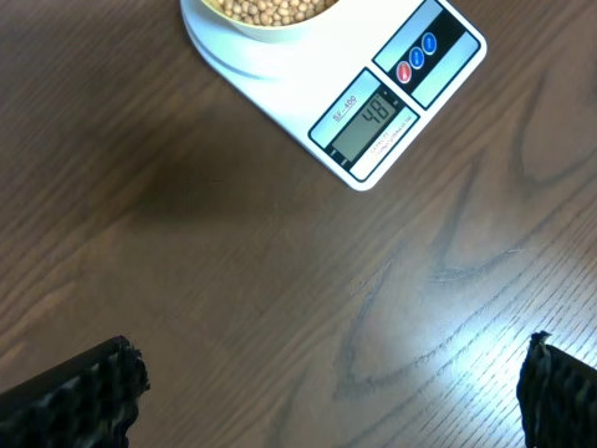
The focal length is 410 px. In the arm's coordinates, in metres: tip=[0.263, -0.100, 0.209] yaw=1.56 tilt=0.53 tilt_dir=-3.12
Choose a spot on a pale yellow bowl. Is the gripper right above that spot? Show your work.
Pale yellow bowl: pixel (285, 32)
Spot straight below the gripper: (338, 289)
Error right in the picture ≈ -0.033 m
Error up in the picture ≈ 0.163 m
Picture right, in the arm's axes = (cos(yaw), sin(yaw)) = (cos(1.56), sin(1.56)) = (0.011, 1.000)
Picture up, in the arm's axes = (-sin(yaw), cos(yaw)) = (-1.000, 0.011)
Move = error right × picture right + error up × picture up = -0.033 × (0.011, 1.000) + 0.163 × (-1.000, 0.011) = (-0.163, -0.031) m
New position = tip + move = (0.263, -0.100) + (-0.163, -0.031) = (0.100, -0.131) m
Distance to move = √((-0.163)² + (-0.031)²) = 0.166 m
Lined up (within 0.02 m)? 0.166 ≥ 0.02, so no
